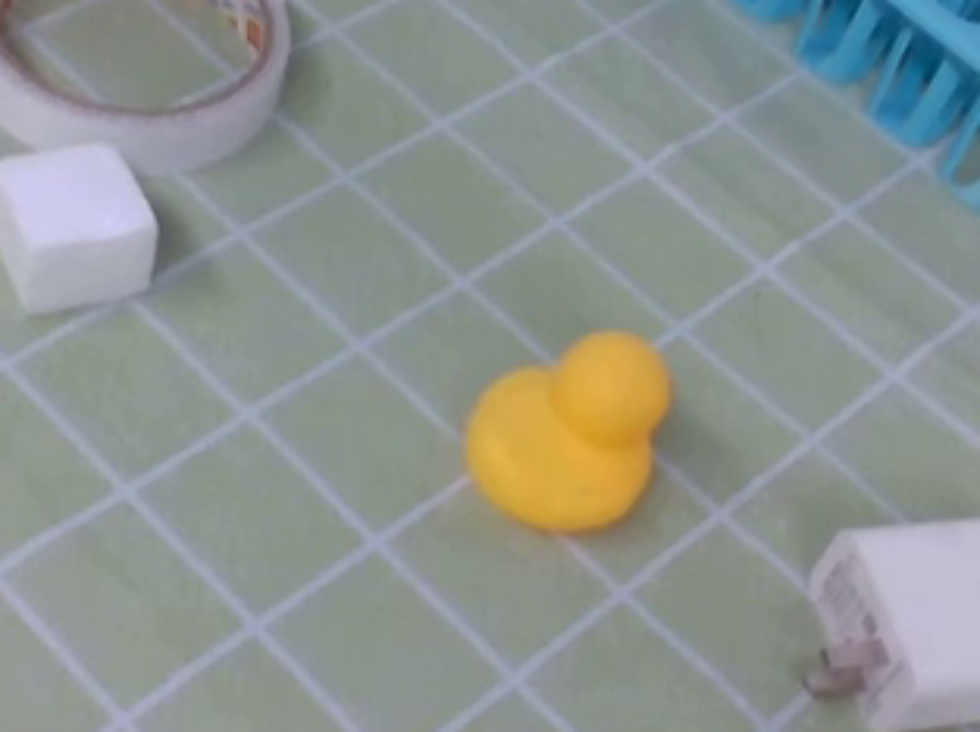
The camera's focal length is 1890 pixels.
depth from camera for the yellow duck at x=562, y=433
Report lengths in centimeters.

about 46.3 cm

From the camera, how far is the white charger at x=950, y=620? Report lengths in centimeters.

about 44.8 cm

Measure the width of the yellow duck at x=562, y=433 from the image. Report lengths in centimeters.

about 5.2 cm

